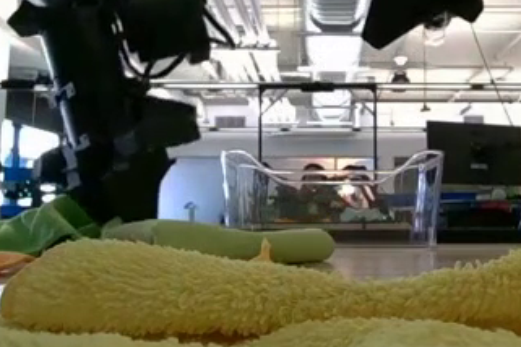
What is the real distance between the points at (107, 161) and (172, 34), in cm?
12.0
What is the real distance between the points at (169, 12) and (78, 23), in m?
0.07
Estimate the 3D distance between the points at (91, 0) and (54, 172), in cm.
15.8
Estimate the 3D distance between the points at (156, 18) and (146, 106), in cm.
7.3
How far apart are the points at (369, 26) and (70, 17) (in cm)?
24.4
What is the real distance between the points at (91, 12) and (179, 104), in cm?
10.3
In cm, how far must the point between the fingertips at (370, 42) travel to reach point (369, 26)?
1.7
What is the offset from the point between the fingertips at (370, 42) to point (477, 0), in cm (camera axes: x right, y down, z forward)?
10.4, -4.6, 2.6
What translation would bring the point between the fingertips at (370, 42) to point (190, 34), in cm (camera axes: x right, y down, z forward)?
-15.5, -0.1, -2.6
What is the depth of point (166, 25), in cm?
43.9
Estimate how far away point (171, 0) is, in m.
0.44
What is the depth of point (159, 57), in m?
0.46
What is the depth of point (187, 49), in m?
0.46
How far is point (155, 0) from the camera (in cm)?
44.0
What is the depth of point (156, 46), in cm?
44.4
